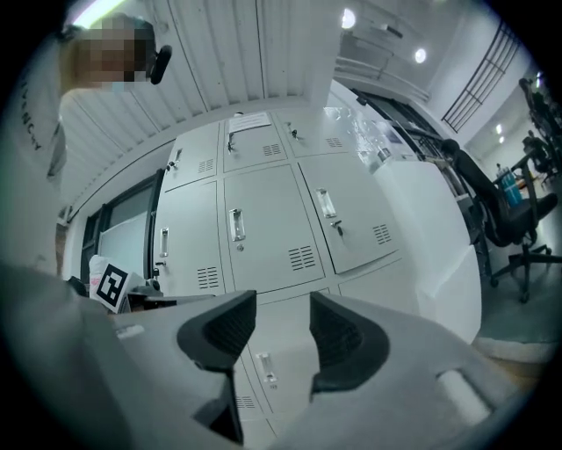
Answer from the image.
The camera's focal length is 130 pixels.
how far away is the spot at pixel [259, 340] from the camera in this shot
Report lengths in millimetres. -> ~303 mm
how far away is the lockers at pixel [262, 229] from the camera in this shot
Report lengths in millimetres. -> ~408 mm
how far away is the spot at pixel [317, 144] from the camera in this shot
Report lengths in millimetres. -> ~532 mm
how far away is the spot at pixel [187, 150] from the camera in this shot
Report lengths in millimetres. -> ~547 mm
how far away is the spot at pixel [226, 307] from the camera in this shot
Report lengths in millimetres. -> ~76 mm
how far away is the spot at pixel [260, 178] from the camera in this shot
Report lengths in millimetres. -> ~470 mm
